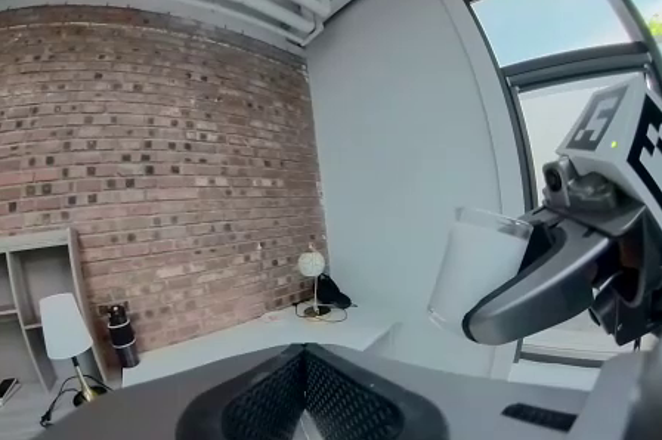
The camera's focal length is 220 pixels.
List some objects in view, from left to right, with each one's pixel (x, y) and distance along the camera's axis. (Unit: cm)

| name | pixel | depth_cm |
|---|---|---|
| black water bottle | [121, 334] | 66.8 |
| white table lamp | [312, 263] | 103.1 |
| black bag | [328, 293] | 129.2 |

